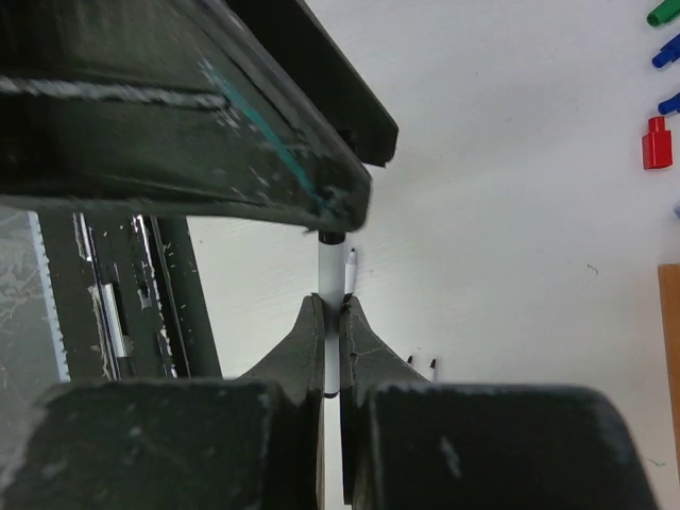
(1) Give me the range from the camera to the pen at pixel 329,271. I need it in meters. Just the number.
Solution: 0.131
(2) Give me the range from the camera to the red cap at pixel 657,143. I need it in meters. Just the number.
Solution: 0.275
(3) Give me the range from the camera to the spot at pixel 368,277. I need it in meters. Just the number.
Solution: 0.330
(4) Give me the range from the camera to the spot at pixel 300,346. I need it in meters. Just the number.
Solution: 0.096
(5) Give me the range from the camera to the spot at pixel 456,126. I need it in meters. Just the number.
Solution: 0.316
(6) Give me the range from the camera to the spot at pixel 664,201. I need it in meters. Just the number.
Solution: 0.282
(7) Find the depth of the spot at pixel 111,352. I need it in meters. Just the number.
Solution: 0.384
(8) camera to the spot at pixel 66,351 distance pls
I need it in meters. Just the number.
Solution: 0.396
